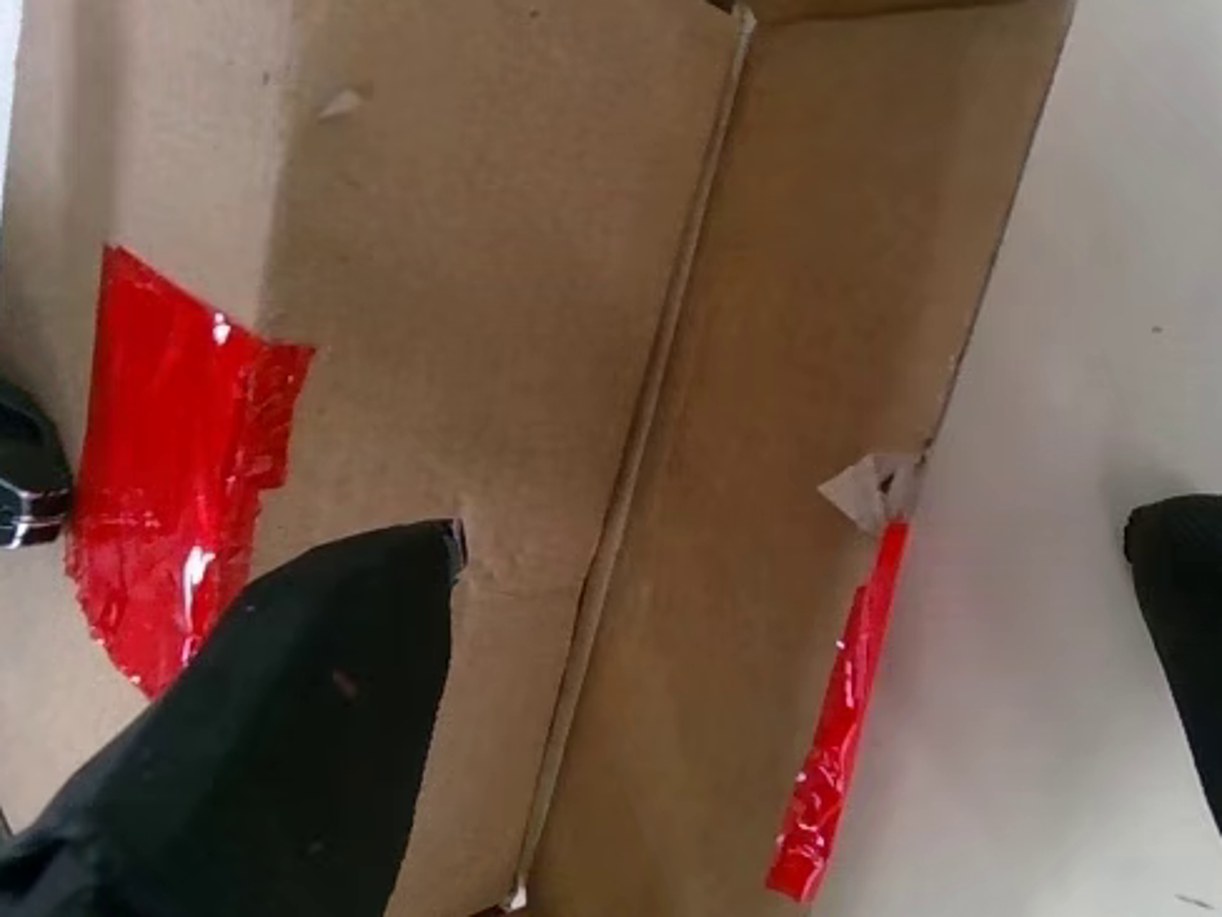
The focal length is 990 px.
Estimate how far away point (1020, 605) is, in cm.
10.9
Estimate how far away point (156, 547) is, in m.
0.11
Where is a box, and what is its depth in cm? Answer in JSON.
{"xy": [627, 241], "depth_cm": 12.3}
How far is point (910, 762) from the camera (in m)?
0.12
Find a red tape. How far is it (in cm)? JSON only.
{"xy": [815, 810], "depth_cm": 11.6}
